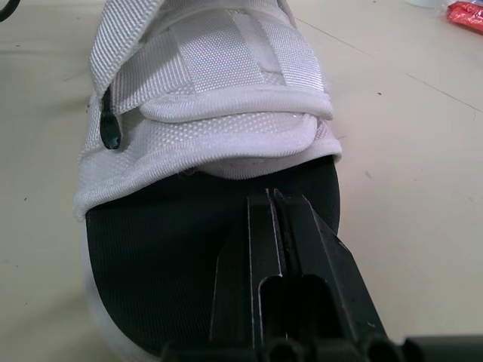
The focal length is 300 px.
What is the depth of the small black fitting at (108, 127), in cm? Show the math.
Physical size ≈ 1.8 cm
Edges: (102, 98), (114, 149)
Apparent size = √((114 − 102)² + (149 − 98)²) = 52 px
Depth = focal length × physical size ÷ apparent size = 300 × 1.8 ÷ 52 = 10.4 cm
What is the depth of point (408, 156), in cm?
15.5
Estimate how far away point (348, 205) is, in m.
0.12
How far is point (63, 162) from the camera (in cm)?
12.6
